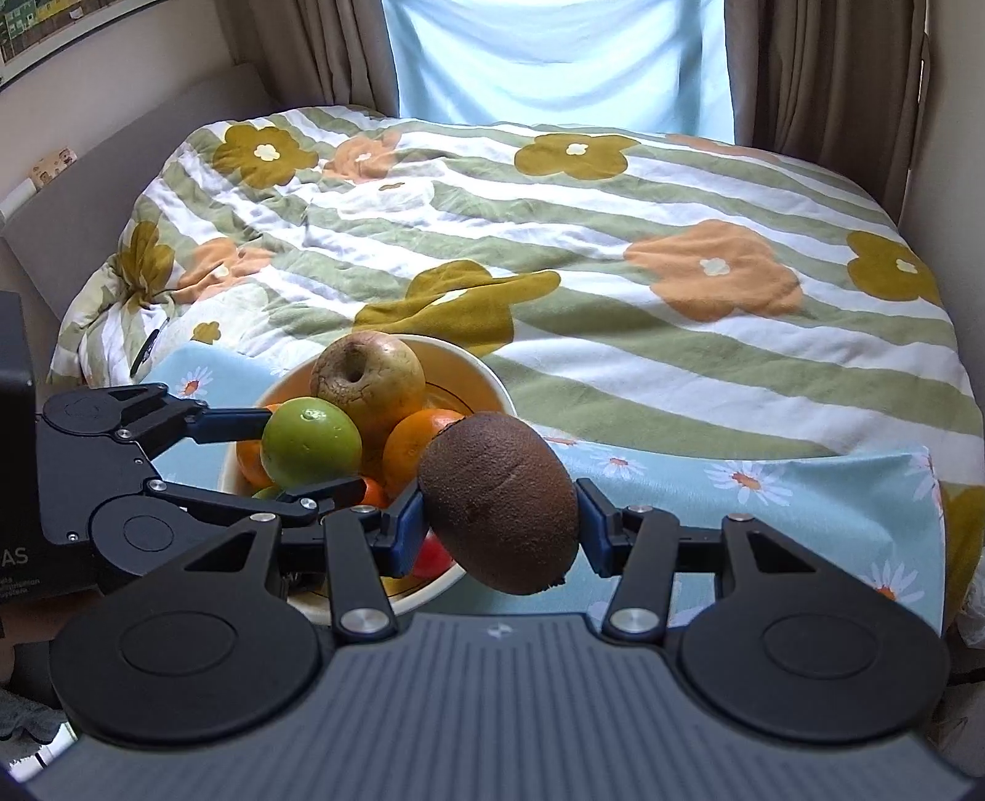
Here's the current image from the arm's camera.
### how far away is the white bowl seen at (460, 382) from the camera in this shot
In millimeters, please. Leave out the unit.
299

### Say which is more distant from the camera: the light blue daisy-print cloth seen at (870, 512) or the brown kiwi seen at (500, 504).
light blue daisy-print cloth

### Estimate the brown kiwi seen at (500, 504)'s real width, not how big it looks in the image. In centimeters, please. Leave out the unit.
4.1

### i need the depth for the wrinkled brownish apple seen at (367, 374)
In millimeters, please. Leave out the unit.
260

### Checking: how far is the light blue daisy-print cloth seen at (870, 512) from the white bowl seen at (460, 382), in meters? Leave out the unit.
0.290

